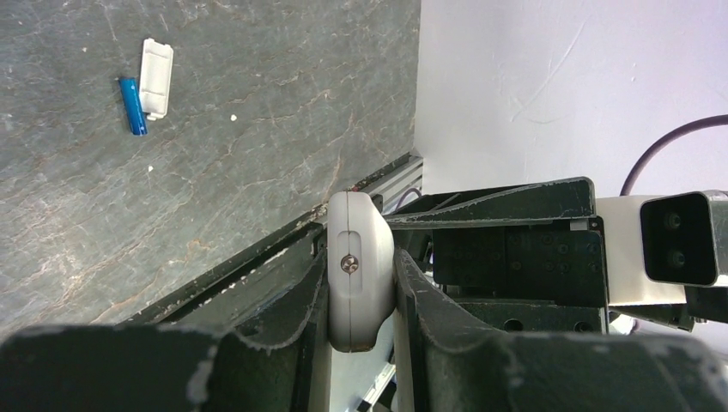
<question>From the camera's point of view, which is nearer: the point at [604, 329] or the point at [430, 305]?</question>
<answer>the point at [430, 305]</answer>
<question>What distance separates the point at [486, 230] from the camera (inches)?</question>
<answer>about 9 inches</answer>
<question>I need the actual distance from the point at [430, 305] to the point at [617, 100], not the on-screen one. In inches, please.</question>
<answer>about 28 inches</answer>
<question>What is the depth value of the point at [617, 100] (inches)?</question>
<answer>about 25 inches</answer>
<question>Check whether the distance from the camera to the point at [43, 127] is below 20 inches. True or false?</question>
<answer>true</answer>
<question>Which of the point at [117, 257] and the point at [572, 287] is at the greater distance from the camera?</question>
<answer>the point at [117, 257]</answer>
